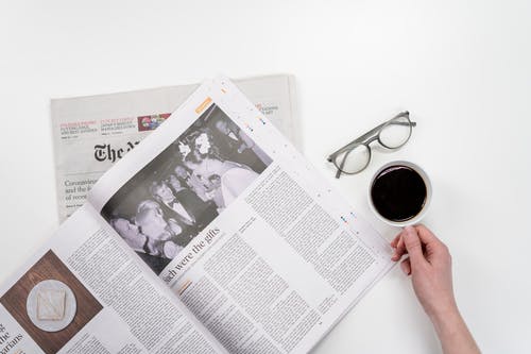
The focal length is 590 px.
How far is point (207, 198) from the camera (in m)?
0.817
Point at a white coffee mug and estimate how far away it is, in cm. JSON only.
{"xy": [426, 200], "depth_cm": 77.2}
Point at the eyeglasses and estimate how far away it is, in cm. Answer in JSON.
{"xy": [362, 148], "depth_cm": 80.5}
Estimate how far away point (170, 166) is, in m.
0.821
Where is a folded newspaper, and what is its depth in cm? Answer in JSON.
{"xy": [132, 123], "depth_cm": 82.9}
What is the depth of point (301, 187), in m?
0.811
